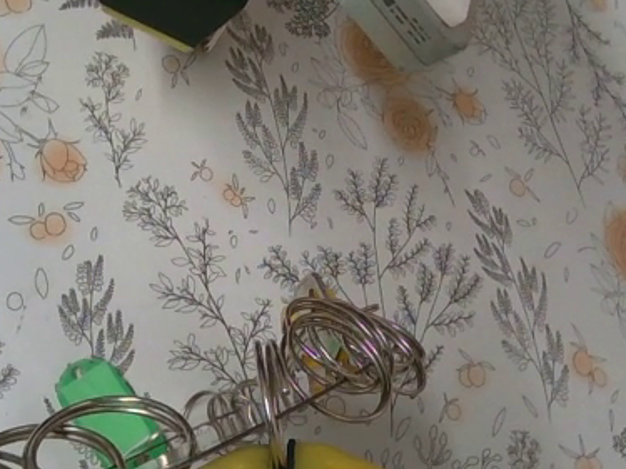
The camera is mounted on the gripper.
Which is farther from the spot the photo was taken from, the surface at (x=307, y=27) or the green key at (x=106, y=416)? The surface at (x=307, y=27)
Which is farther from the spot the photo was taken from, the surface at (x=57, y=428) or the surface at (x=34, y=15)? The surface at (x=34, y=15)
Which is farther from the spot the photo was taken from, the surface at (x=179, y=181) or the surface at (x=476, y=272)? The surface at (x=476, y=272)
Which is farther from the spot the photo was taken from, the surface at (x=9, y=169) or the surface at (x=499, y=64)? The surface at (x=499, y=64)
